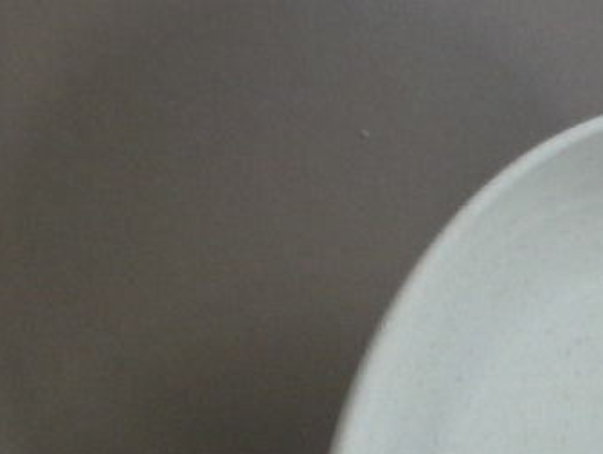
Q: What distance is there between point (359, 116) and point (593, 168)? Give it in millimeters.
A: Just about 97 mm.
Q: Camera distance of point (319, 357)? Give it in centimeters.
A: Depth: 26.6 cm.
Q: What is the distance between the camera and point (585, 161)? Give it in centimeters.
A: Somewhere near 18.9 cm.
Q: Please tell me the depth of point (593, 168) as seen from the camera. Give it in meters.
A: Looks like 0.192 m.
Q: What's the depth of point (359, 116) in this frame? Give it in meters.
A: It's roughly 0.274 m from the lens.
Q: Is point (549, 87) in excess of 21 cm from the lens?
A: yes
